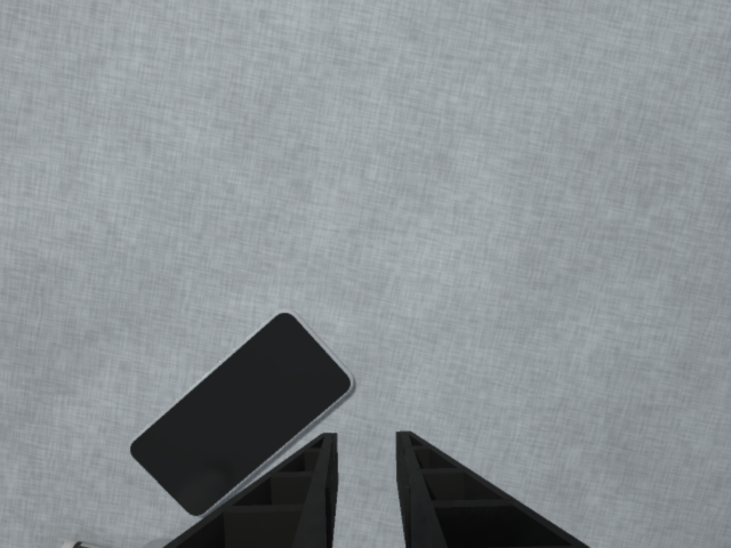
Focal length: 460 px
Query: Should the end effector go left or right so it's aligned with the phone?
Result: left
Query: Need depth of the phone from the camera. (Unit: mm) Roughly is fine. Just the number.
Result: 326
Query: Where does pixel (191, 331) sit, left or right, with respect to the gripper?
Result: left
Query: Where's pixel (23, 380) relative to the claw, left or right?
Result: left
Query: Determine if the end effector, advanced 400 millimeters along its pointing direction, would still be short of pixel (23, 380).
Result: No.
